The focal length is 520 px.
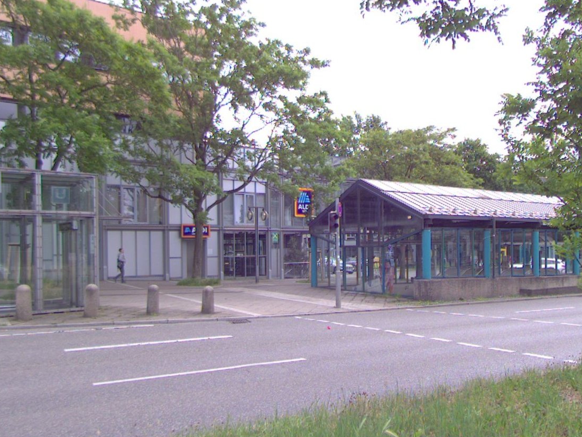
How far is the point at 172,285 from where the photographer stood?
22.3 meters

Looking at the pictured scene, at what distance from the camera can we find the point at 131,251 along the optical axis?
29064 mm

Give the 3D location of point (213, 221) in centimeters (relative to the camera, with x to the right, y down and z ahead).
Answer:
(-463, 24, 3163)

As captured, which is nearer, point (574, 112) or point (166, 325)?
point (574, 112)

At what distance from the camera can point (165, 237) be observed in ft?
98.2

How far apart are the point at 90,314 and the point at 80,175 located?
155 inches

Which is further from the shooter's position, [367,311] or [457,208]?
[457,208]

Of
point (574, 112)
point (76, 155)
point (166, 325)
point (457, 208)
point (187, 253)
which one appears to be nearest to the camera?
point (574, 112)

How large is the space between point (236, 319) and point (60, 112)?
27.1ft

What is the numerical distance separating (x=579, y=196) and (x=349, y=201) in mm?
18558

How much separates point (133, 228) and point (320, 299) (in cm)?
1520

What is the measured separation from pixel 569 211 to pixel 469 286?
15.6 meters

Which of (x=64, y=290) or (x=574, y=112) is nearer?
(x=574, y=112)

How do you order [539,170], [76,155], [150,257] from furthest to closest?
[150,257]
[76,155]
[539,170]

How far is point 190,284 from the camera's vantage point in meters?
23.1

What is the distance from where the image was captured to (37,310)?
13.3 metres

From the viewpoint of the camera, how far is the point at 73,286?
14.7 metres

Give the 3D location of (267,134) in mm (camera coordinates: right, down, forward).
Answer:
(-1055, -3628, 24023)

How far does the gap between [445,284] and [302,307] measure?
20.9 feet

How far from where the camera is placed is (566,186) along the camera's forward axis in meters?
4.59

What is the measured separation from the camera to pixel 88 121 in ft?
54.5

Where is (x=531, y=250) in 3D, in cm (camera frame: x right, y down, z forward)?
(1064, 135, 2231)

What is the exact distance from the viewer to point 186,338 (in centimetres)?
965
